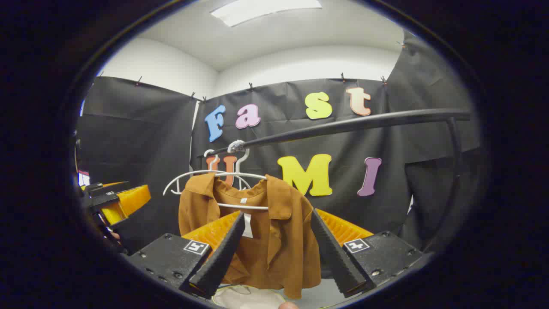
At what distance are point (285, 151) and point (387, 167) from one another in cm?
80.4

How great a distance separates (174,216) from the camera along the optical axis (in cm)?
74.9

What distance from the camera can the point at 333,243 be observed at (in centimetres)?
7.3

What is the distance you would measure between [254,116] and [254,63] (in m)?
1.115

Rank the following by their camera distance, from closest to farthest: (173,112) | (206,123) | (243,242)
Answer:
1. (243,242)
2. (173,112)
3. (206,123)

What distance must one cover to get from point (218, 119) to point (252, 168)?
56.4 cm

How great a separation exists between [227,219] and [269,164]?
809mm

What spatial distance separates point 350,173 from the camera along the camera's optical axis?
829mm

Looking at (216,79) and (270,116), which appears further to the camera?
(216,79)

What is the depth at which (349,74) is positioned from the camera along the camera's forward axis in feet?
3.371

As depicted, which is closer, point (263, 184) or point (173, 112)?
point (263, 184)

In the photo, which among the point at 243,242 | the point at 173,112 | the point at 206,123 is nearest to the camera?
the point at 243,242

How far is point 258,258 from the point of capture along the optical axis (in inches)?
11.51

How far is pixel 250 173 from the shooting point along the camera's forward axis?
94.5 centimetres

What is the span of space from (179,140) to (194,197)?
2.788ft

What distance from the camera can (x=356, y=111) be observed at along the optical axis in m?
0.876

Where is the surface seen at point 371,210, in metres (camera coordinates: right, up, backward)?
(0.722, -0.451, -0.778)

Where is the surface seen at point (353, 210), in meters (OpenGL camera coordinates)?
(0.559, -0.430, -0.806)

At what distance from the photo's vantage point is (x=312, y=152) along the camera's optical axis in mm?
895

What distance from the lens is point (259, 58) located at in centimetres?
138.5

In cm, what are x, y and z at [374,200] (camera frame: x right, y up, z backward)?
(73.4, -35.8, -78.2)

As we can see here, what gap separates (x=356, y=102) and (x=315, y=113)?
0.382 m

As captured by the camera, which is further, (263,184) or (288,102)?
(288,102)
